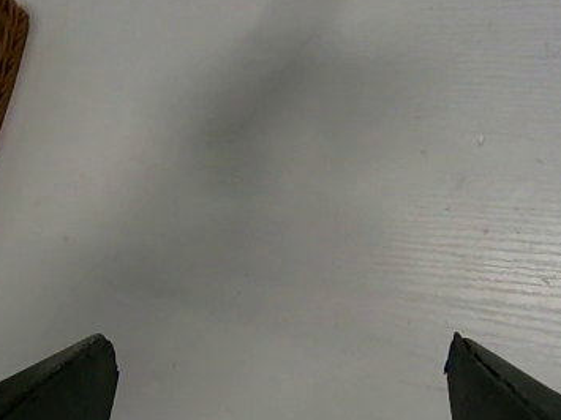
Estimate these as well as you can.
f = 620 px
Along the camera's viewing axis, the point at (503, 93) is 32.2 cm out.
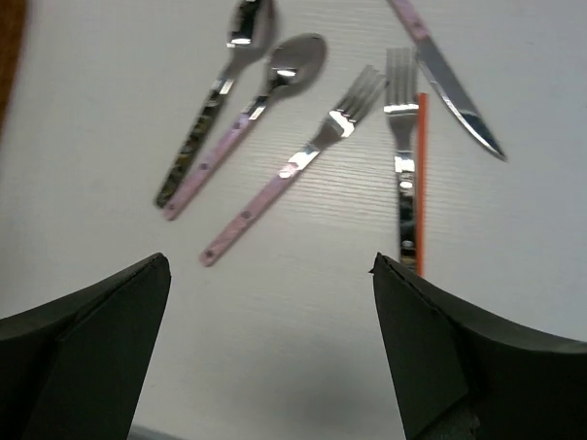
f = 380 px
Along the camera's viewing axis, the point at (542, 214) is 29.4 cm out.
